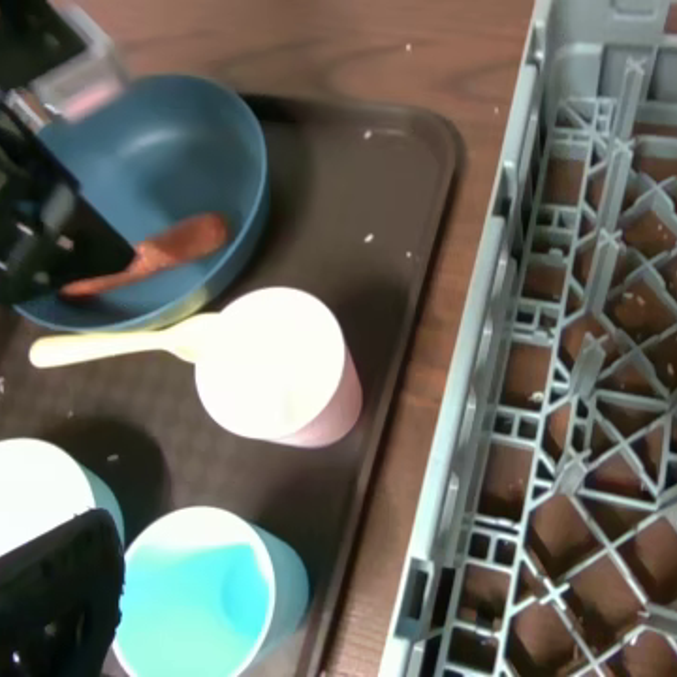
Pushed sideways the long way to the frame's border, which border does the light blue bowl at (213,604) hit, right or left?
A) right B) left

A

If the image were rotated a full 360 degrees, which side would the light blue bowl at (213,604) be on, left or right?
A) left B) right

A

